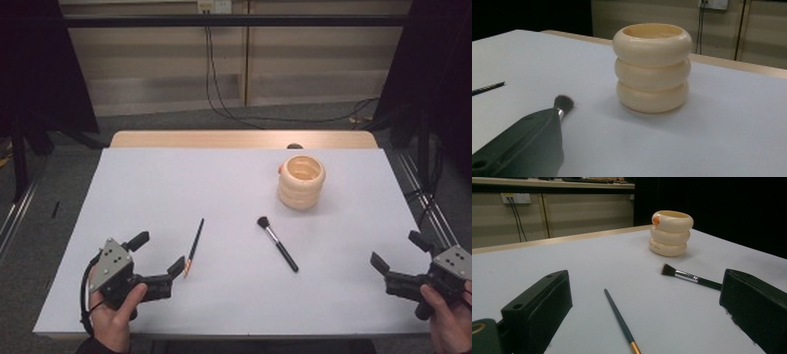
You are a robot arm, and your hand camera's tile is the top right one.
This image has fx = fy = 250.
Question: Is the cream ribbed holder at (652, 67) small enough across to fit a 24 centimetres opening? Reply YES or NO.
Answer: YES

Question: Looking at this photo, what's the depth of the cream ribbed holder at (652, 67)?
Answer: It's about 295 millimetres away.

